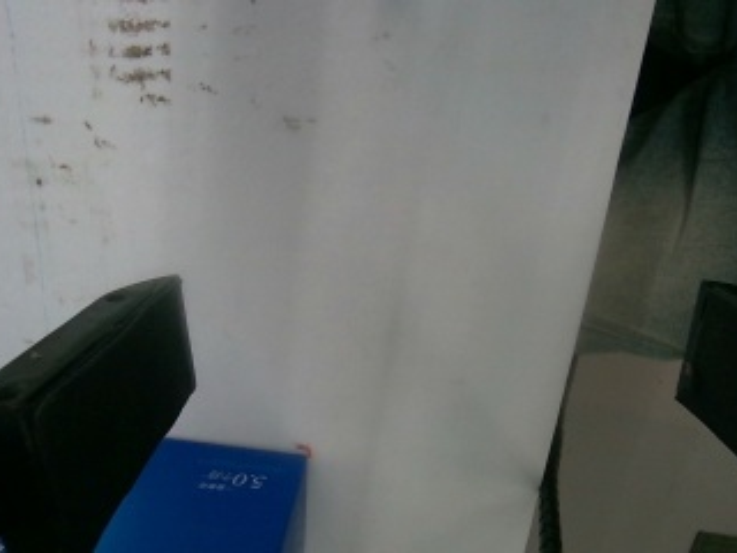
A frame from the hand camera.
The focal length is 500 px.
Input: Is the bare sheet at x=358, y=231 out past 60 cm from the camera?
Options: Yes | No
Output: No
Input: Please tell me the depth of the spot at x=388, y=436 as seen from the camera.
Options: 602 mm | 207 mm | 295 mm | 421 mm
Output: 295 mm
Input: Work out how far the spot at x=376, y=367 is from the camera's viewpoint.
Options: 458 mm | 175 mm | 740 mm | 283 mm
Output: 283 mm
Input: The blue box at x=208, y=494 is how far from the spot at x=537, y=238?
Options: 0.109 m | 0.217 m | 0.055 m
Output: 0.217 m
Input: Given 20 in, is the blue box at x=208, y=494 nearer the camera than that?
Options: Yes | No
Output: Yes
